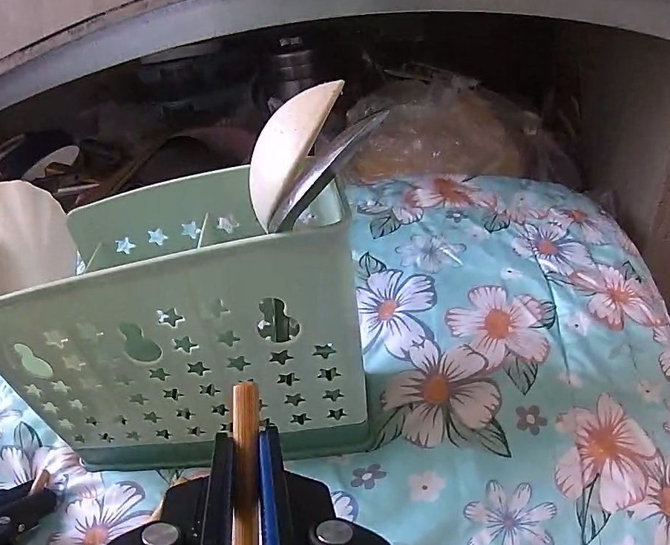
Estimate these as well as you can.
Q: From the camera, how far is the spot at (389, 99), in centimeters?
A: 44.7
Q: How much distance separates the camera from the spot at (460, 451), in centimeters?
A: 21.7
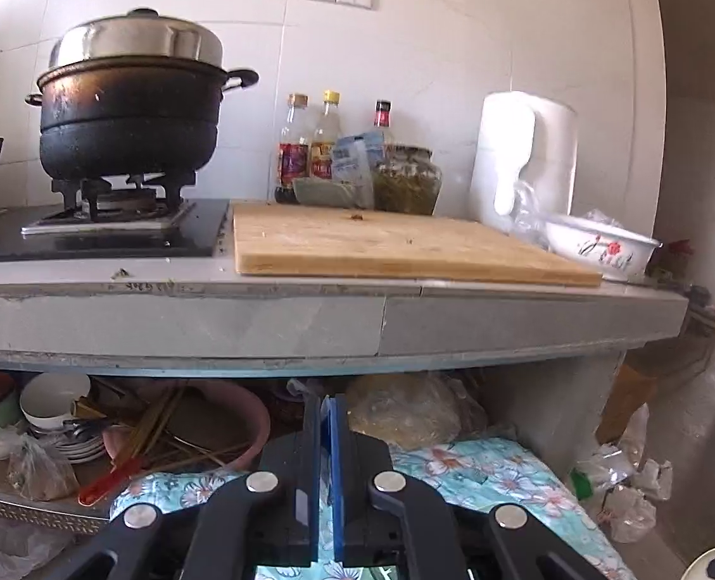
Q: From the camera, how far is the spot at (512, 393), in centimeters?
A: 69.7
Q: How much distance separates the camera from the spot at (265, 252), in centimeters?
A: 30.6
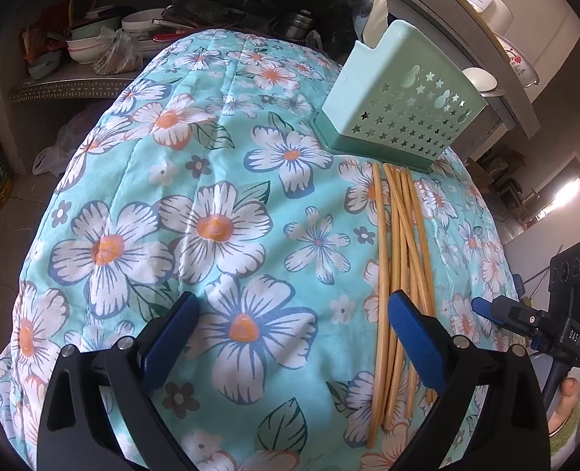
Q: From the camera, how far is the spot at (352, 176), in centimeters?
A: 19.8
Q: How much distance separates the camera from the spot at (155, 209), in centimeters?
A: 11.8
